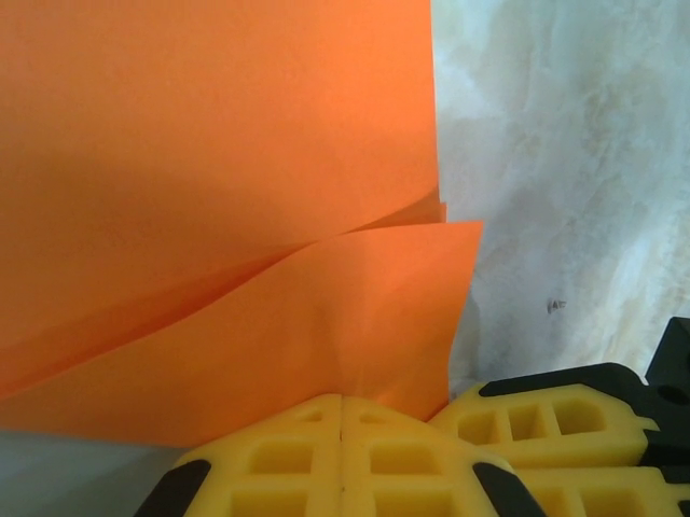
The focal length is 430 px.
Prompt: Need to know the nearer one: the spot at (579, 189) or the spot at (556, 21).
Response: The spot at (556, 21).

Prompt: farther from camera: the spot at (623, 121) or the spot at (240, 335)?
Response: The spot at (623, 121).

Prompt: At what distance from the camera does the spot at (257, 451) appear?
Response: 0.070 meters.

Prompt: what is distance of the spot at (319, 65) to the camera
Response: 0.071 meters.

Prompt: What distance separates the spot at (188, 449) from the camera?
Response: 0.075 meters.

